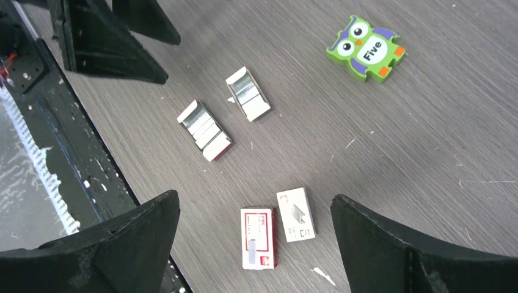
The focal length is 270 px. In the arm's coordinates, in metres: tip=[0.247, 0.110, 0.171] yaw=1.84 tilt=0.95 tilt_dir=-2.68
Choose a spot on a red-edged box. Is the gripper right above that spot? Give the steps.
Red-edged box: pixel (258, 225)
Going straight down, the gripper lands at: (288, 172)
Offset right in the picture ≈ -0.034 m
Offset up in the picture ≈ -0.059 m
Picture right, in the arm's axes = (cos(yaw), sin(yaw)) = (cos(1.84), sin(1.84)) = (-0.266, 0.964)
Picture up, in the arm's axes = (-sin(yaw), cos(yaw)) = (-0.964, -0.266)
Move = offset right × picture right + offset up × picture up = -0.034 × (-0.266, 0.964) + (-0.059) × (-0.964, -0.266) = (0.066, -0.017) m
New position = tip + move = (0.247, 0.110) + (0.066, -0.017) = (0.313, 0.093) m
Length of the move = √(0.066² + (-0.017)²) = 0.068 m
Lined up (within 0.02 m)? 0.068 ≥ 0.02, so no
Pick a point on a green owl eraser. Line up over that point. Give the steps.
Green owl eraser: pixel (364, 50)
Going straight down, the gripper lands at: (288, 172)
Offset right in the picture ≈ 0.081 m
Offset up in the picture ≈ 0.126 m
Picture right, in the arm's axes = (cos(yaw), sin(yaw)) = (cos(1.84), sin(1.84)) = (-0.266, 0.964)
Picture up, in the arm's axes = (-sin(yaw), cos(yaw)) = (-0.964, -0.266)
Move = offset right × picture right + offset up × picture up = 0.081 × (-0.266, 0.964) + 0.126 × (-0.964, -0.266) = (-0.143, 0.045) m
New position = tip + move = (0.247, 0.110) + (-0.143, 0.045) = (0.104, 0.155) m
Length of the move = √((-0.143)² + 0.045²) = 0.150 m
Lined up before the move (within 0.02 m)? 0.150 ≥ 0.02, so no
